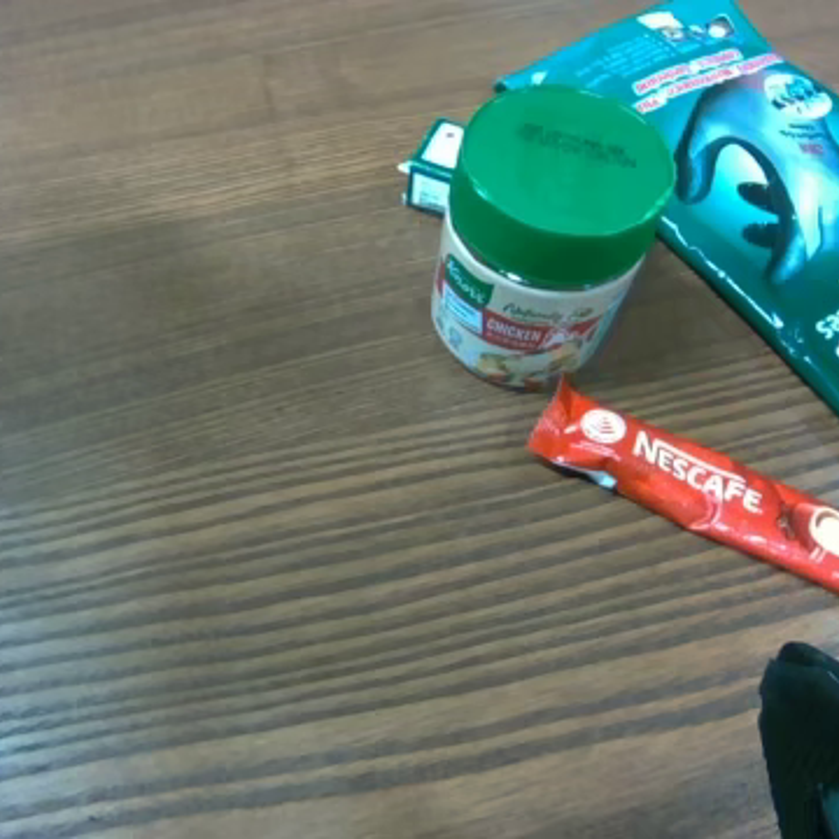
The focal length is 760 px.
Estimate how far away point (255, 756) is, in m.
0.22
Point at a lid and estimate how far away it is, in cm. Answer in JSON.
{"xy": [565, 175], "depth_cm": 22.4}
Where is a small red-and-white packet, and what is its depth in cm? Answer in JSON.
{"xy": [714, 497], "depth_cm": 25.2}
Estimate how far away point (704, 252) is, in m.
0.30
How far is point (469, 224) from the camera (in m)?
0.23
